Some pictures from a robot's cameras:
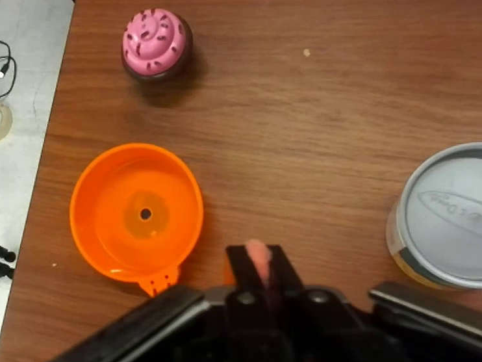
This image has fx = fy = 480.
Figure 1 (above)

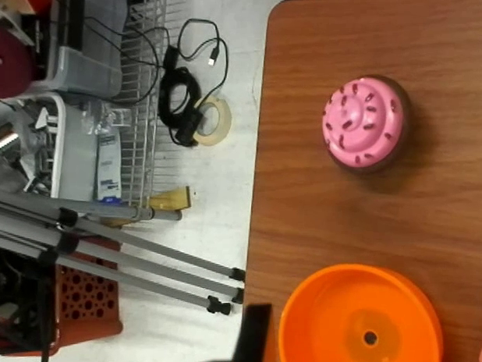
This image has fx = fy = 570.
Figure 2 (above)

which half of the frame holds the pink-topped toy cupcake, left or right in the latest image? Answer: Right
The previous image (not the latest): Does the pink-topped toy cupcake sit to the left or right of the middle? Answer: Left
